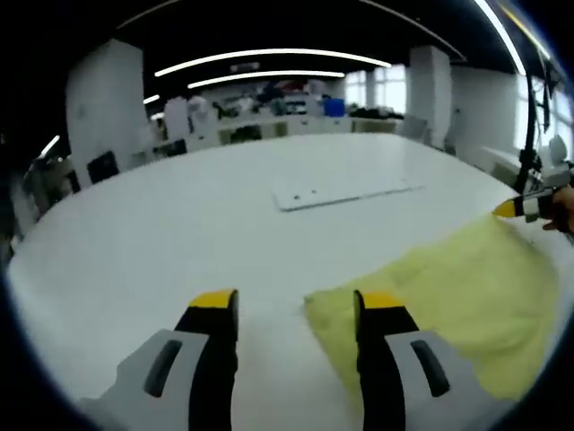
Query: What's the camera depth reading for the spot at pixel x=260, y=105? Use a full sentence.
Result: From the lens, the spot at pixel x=260, y=105 is about 5.16m away.
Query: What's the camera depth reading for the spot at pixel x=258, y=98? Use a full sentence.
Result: From the lens, the spot at pixel x=258, y=98 is about 5.08m away.
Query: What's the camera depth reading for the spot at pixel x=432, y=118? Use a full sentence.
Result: From the lens, the spot at pixel x=432, y=118 is about 2.75m away.
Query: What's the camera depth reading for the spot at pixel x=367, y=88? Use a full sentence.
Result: From the lens, the spot at pixel x=367, y=88 is about 4.98m away.
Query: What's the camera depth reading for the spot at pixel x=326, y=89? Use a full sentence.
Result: From the lens, the spot at pixel x=326, y=89 is about 5.57m away.
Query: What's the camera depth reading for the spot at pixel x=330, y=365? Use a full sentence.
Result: From the lens, the spot at pixel x=330, y=365 is about 0.10m away.
